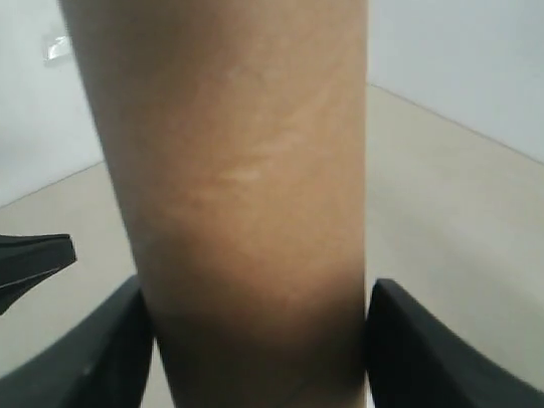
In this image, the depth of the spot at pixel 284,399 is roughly 2.8 inches.
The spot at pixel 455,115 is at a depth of 29.4 inches.
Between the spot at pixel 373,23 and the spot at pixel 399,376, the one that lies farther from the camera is the spot at pixel 373,23.
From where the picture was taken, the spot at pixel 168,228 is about 3.2 inches away.
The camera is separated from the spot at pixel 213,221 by 3.1 inches.
